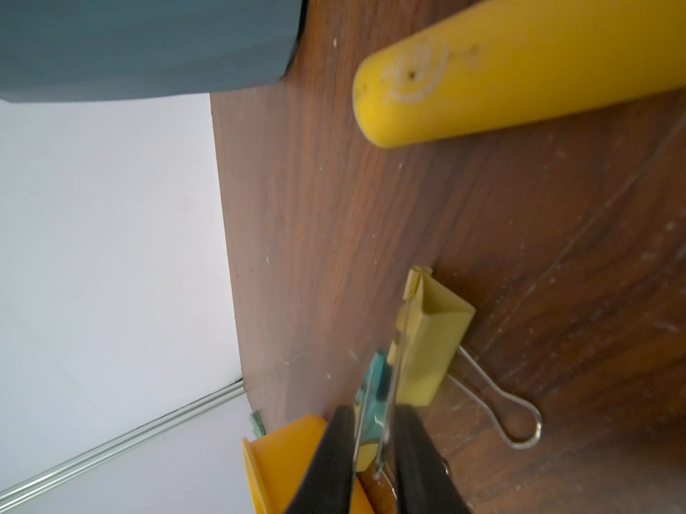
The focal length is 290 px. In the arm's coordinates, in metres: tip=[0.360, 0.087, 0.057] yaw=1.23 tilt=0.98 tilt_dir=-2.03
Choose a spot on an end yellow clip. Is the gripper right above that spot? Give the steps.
End yellow clip: at (435, 343)
Going straight down, the gripper lands at: (423, 385)
Error right in the picture ≈ 0.004 m
Error up in the picture ≈ 0.019 m
Picture right, in the arm's axes = (cos(yaw), sin(yaw)) = (cos(1.23), sin(1.23)) = (0.334, 0.942)
Picture up, in the arm's axes = (-sin(yaw), cos(yaw)) = (-0.942, 0.334)
Move = error right × picture right + error up × picture up = 0.004 × (0.334, 0.942) + 0.019 × (-0.942, 0.334) = (-0.017, 0.010) m
Target = tip + move = (0.360, 0.087) + (-0.017, 0.010) = (0.343, 0.097) m
Length of the move = √((-0.017)² + 0.010²) = 0.01972 m
Lined up (within 0.02 m)? 0.01972 < 0.02, so yes
